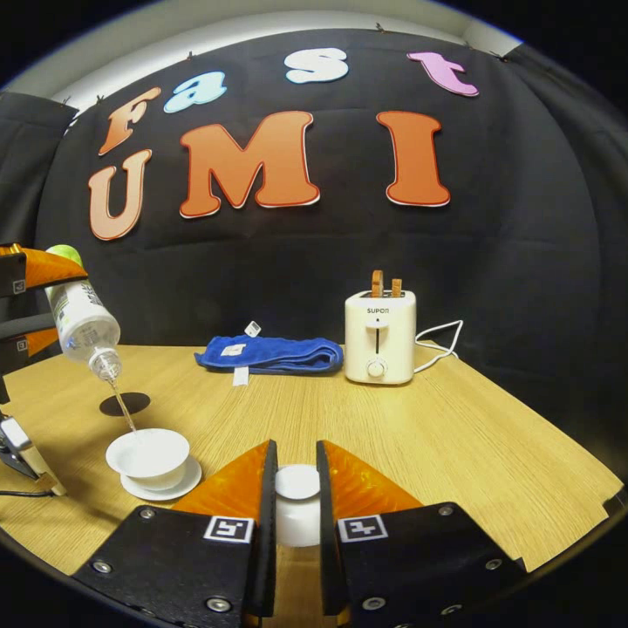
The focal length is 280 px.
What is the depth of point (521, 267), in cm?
48.7
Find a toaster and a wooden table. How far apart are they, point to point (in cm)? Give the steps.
Toaster: pixel (379, 338), depth ≈ 43.1 cm
Wooden table: pixel (430, 436), depth ≈ 27.8 cm
Offset in the image plane ≈ 12.6 cm
Depth offset = 43.1 - 27.8 = 15.3 cm
Total distance = √(offset in the image plane² + depth offset²) = √(12.6² + 15.3²) = 19.8 cm
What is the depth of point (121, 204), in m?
0.69
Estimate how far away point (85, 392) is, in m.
0.44
